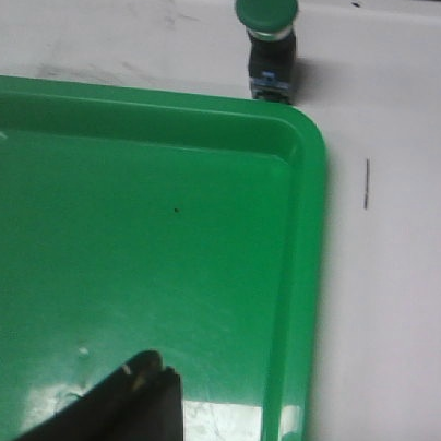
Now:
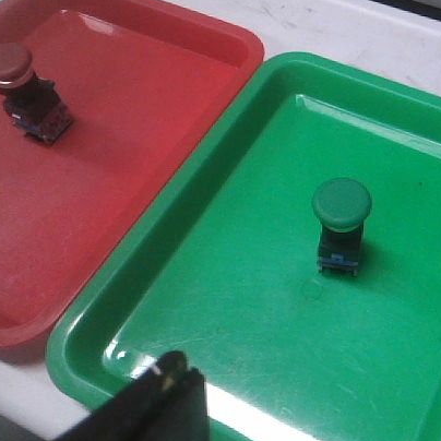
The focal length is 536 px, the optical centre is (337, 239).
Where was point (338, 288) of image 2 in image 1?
hidden
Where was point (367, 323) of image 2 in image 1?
hidden
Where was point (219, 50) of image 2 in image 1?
out of view
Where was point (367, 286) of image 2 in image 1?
hidden
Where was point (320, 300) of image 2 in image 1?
hidden
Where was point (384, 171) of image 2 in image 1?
[129, 207]
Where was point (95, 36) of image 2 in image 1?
out of view
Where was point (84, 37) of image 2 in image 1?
out of view
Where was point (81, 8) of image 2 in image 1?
out of view
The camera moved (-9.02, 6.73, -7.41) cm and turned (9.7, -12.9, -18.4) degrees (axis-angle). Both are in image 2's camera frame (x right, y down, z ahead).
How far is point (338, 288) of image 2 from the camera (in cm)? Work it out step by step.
Same point in image 1: hidden, so can't triangulate
Depth: about 39.1 cm
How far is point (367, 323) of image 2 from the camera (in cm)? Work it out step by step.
Same point in image 1: hidden, so can't triangulate
Depth: about 37.8 cm
